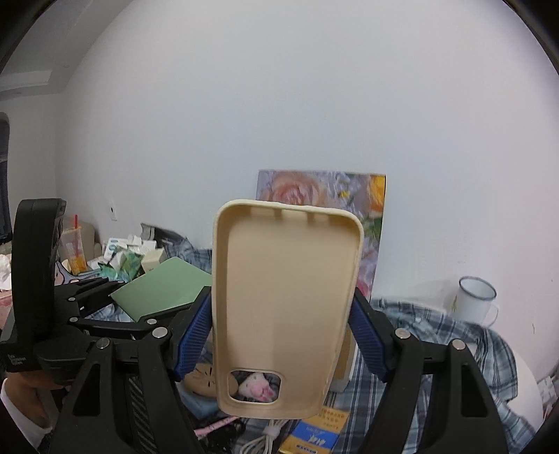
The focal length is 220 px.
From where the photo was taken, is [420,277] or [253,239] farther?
[420,277]

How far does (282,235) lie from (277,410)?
0.358ft

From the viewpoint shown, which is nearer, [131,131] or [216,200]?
[216,200]

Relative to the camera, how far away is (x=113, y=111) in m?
0.700

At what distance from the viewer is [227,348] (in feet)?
0.331

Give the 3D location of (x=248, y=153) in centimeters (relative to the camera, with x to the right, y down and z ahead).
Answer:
(-7.7, -20.1, 51.7)

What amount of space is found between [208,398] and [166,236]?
54.5 cm

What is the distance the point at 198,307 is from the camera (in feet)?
0.301

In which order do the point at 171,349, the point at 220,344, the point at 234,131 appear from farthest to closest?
the point at 234,131, the point at 220,344, the point at 171,349

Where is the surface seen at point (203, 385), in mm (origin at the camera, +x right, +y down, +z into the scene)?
(-95, 193, 209)

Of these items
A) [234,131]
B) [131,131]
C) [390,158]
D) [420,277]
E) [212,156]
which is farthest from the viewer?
[131,131]

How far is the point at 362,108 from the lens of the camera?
1.279 ft

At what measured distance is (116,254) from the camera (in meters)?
0.411

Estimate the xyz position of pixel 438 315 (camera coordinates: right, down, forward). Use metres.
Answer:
(0.328, 0.170, 0.328)

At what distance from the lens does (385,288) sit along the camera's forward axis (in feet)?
1.558

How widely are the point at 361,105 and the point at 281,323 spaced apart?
1.544 feet

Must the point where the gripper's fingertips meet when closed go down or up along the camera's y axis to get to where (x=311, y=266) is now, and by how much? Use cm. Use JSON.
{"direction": "up", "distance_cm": 2.0}

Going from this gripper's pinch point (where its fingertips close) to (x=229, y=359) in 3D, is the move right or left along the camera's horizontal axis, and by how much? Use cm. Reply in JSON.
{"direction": "left", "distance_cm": 2.8}

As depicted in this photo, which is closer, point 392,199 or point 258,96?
point 392,199

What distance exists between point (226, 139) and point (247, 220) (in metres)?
0.510

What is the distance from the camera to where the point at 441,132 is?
1.089 feet

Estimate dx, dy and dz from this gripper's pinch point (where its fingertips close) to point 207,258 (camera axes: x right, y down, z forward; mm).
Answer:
(-187, 31, 411)

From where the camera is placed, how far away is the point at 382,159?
405 mm

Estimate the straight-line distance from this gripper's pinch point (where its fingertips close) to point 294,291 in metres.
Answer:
0.030

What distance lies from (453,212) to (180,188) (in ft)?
2.496

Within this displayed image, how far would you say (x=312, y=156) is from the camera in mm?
461

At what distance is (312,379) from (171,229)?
714 millimetres
